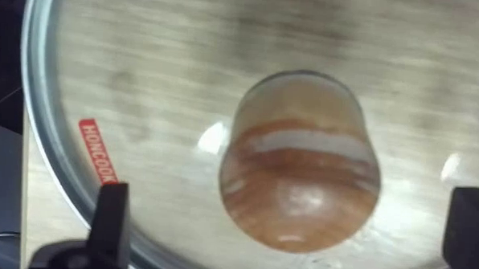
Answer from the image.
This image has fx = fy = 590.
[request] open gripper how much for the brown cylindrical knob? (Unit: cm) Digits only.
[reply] 3.4
